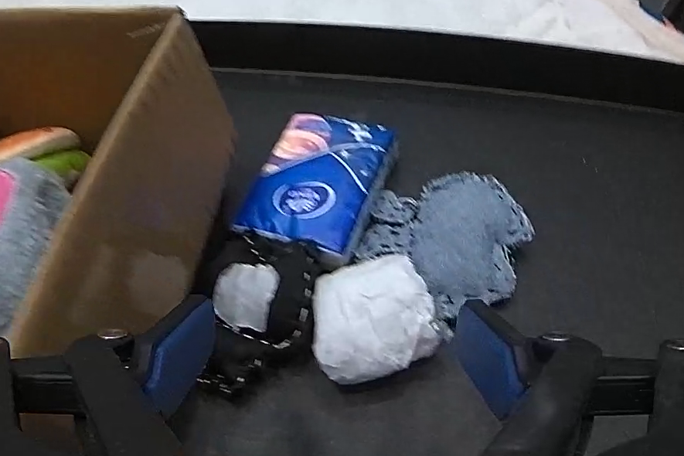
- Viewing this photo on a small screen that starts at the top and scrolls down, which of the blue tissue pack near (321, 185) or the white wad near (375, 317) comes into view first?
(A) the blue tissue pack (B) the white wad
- (A) the blue tissue pack
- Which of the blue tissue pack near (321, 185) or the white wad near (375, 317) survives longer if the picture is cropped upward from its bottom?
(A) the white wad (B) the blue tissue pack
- (B) the blue tissue pack
